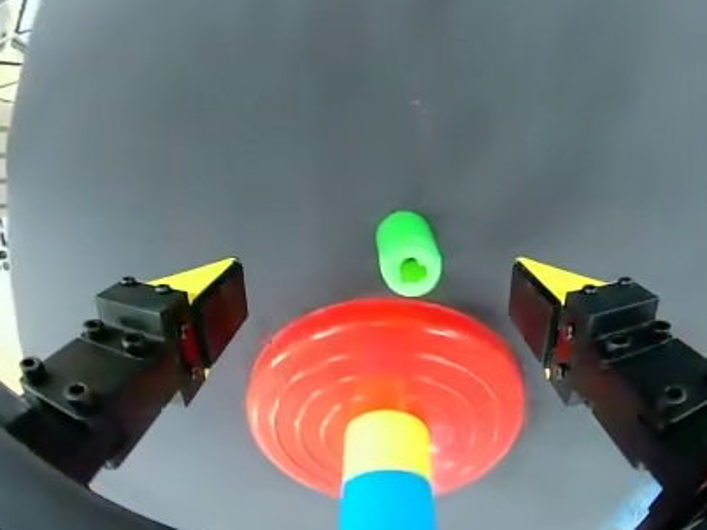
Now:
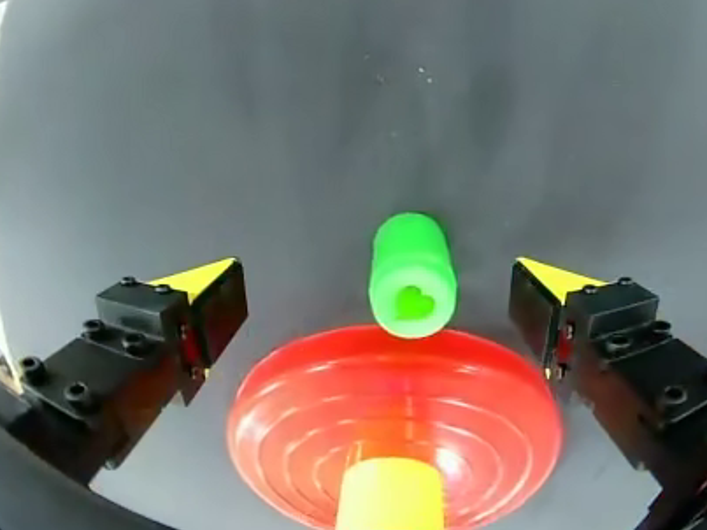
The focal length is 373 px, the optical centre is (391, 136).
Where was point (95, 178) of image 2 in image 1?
[129, 176]
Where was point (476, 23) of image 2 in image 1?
[461, 68]
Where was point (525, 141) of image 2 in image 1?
[494, 161]
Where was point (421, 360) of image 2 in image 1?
[409, 329]
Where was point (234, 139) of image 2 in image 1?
[263, 150]
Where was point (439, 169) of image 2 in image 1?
[427, 180]
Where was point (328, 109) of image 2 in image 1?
[343, 130]
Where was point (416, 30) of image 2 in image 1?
[414, 71]
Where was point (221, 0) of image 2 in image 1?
[255, 33]
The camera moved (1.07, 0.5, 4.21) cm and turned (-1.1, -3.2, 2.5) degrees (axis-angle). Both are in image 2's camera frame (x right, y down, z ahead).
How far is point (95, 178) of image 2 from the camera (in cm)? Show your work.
In image 1: (129, 176)
Lens distortion: too large to triangulate
Depth ~ 15.0 cm
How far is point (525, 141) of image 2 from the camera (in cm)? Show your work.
In image 1: (494, 161)
Lens distortion: small
Without the rotation = (494, 161) rotated by (1.1, 3.2, -2.5) degrees = (518, 149)
Disparity in y = 149 - 141 = 8 px, too small to triangulate
Depth ~ 14.3 cm
